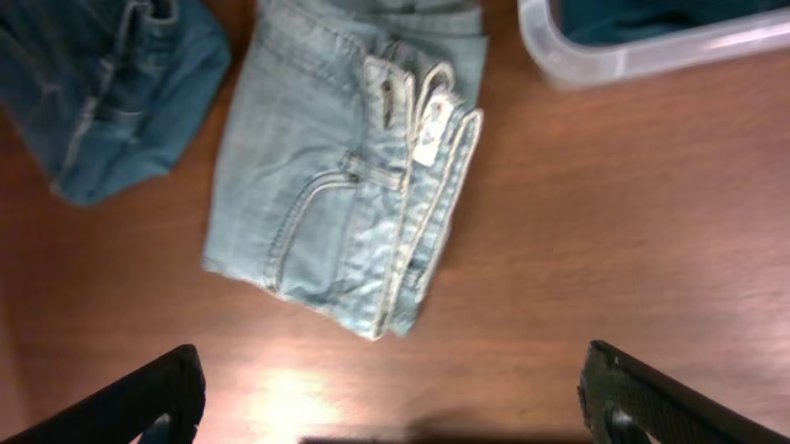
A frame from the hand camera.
To bring the tool in line with the jeans seen at <114, 63>, nudge it left.
Measured from the fingertips, the light denim seen at <333, 209> is 21.5 cm away.
The forward distance from the fingertips along the gripper's axis to the container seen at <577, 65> is 9.3 cm.
To center on the container, the arm must translate right.
The fingertips would come level with the jeans seen at <114, 63> after a forward move of 25.1 cm.
